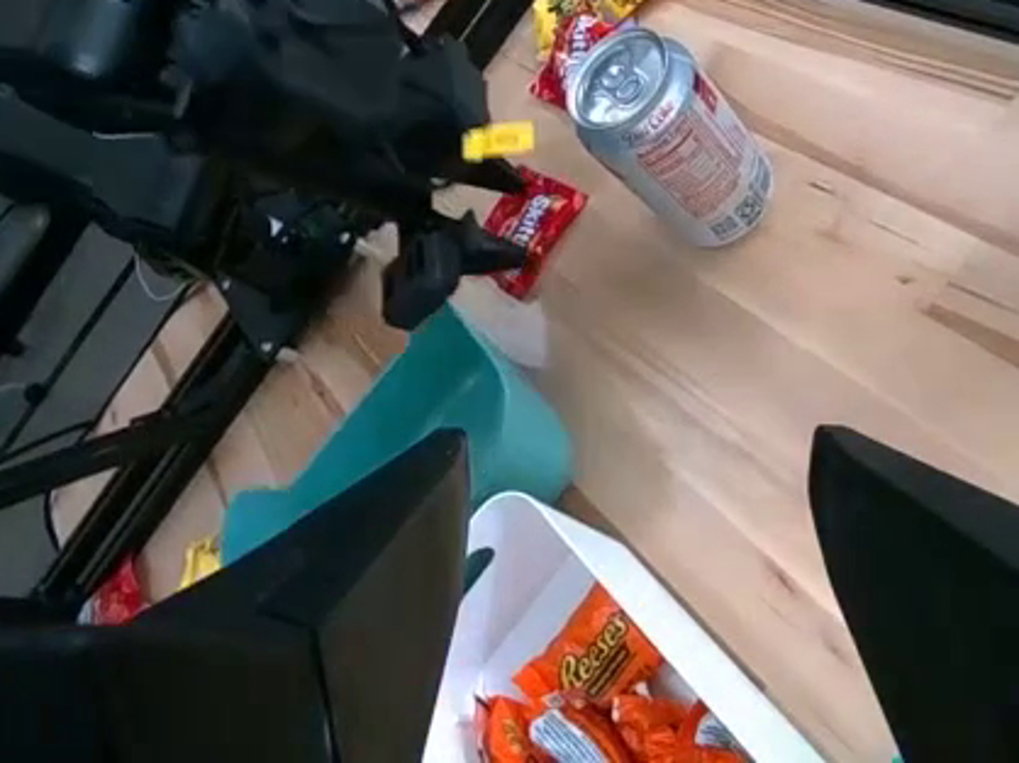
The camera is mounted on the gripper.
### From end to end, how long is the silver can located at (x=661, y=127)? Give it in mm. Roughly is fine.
125 mm

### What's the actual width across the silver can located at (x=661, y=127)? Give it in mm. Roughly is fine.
60 mm

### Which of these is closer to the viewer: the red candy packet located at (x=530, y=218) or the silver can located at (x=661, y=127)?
the silver can

